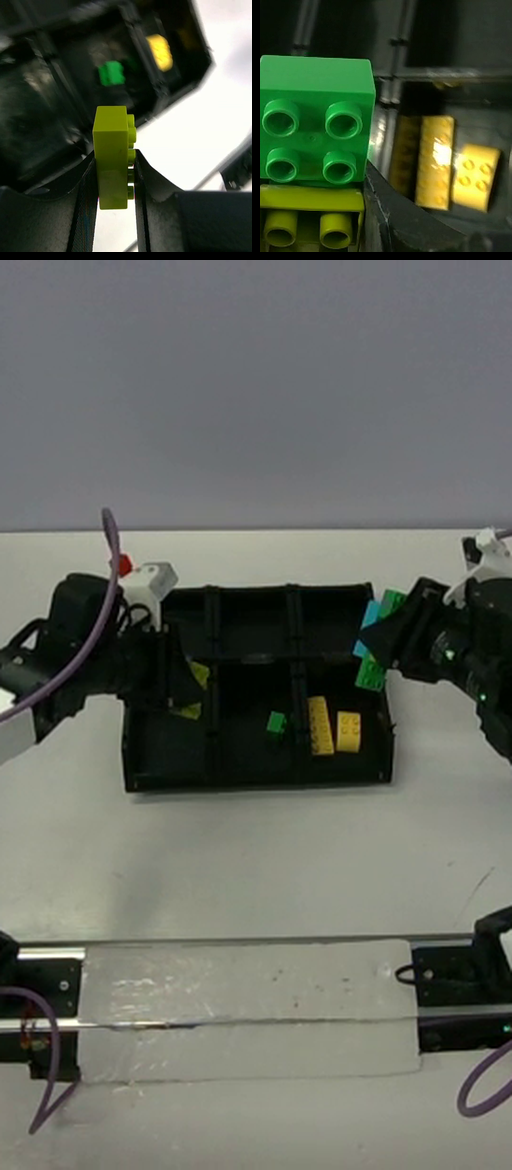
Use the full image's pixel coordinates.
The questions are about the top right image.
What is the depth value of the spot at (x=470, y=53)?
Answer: Maybe 0.413 m.
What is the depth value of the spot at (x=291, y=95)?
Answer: Maybe 0.093 m.
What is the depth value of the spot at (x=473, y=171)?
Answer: Maybe 0.366 m.
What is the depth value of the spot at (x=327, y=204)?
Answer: Maybe 0.107 m.
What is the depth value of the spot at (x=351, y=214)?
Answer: Maybe 0.113 m.
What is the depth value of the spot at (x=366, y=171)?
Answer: Maybe 0.125 m.
